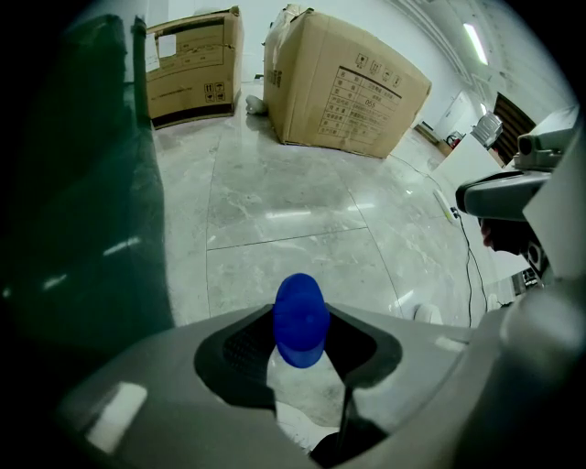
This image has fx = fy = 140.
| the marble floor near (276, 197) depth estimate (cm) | 32.9 |
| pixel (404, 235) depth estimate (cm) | 36.9 |
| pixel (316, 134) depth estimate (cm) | 43.1 |
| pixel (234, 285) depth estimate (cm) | 22.2 |
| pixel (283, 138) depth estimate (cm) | 43.0 |
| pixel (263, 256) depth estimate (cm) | 25.7 |
